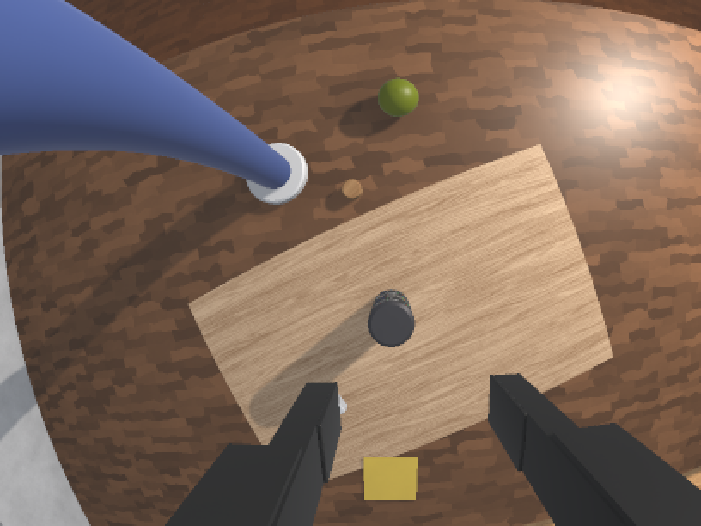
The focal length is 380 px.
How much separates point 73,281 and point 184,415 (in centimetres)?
34.2

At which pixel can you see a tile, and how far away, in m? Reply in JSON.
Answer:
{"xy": [390, 478], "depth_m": 0.560}

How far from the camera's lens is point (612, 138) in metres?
0.504

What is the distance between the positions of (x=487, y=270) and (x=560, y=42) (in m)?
0.419

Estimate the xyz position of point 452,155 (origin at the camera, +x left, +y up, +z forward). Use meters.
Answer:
(-0.145, 0.160, 0.536)

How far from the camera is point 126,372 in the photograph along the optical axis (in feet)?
1.996

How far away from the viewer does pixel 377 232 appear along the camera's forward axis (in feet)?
1.808

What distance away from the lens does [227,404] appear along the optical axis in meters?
0.588

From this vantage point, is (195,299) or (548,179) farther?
(195,299)

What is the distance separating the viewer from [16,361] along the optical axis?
24.41 inches

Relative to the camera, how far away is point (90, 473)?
2.093ft

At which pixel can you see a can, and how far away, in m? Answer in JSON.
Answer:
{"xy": [390, 318], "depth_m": 0.419}

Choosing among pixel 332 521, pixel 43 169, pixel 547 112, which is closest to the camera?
pixel 547 112

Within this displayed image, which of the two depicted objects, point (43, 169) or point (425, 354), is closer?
point (425, 354)

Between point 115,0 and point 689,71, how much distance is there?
241.1 centimetres

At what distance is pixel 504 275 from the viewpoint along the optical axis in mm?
533

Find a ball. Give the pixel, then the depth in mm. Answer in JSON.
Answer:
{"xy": [397, 97], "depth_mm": 487}

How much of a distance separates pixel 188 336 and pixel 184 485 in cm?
30.6

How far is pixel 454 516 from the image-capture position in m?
0.554

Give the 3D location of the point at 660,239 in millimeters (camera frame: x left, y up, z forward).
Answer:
(-516, 61, 499)

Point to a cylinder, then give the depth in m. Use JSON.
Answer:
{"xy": [351, 189], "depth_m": 0.532}
